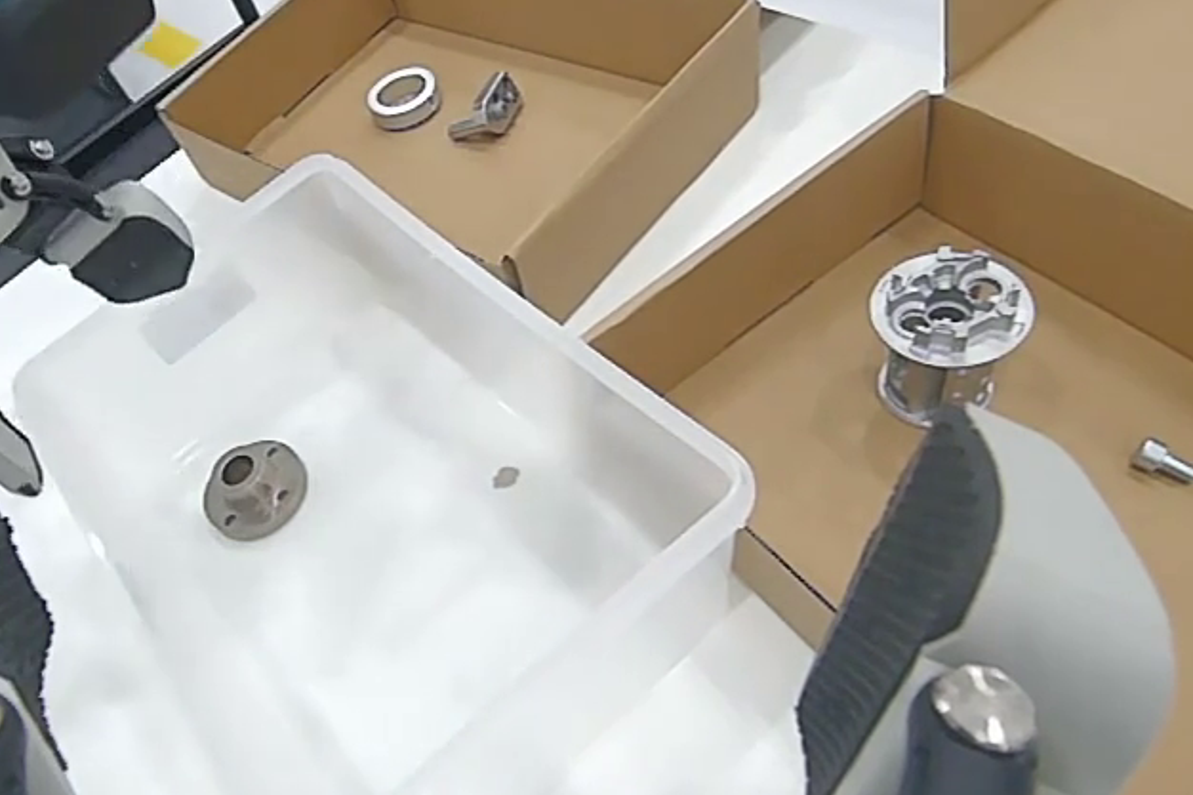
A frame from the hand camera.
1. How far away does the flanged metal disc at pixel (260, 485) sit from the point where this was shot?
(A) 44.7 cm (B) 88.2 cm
A
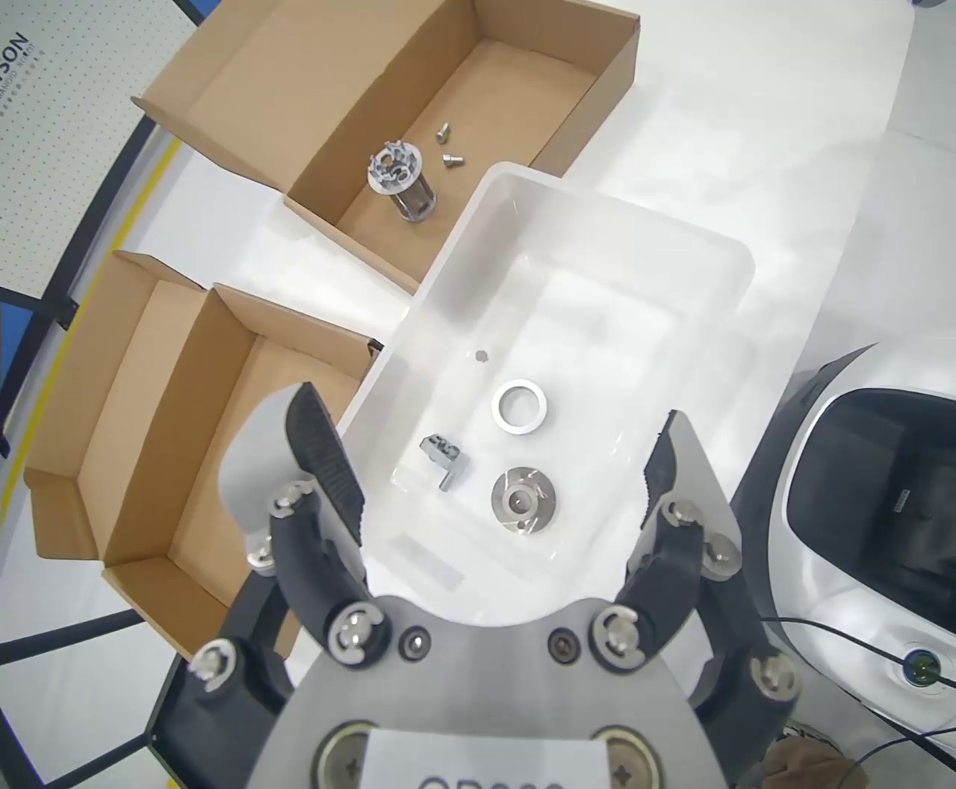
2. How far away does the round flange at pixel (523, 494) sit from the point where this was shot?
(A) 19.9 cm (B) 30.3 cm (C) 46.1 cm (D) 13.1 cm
B
